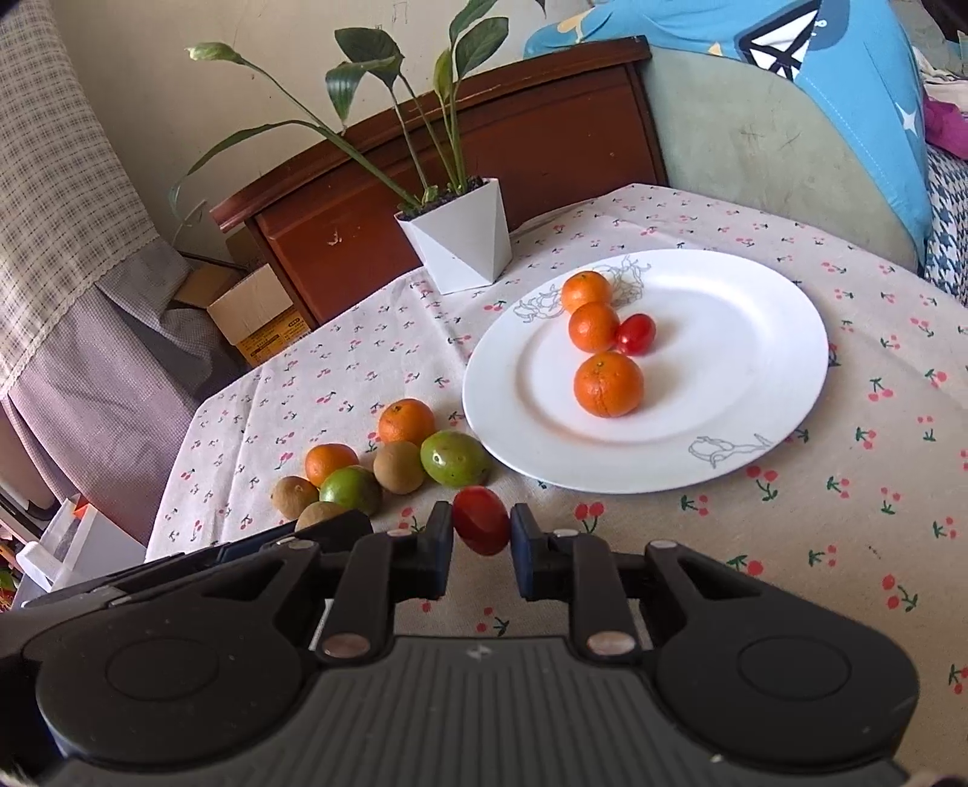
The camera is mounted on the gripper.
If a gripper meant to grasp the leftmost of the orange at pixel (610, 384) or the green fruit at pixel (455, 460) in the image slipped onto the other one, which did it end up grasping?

the orange

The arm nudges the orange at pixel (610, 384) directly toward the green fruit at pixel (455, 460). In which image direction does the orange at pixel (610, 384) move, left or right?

left

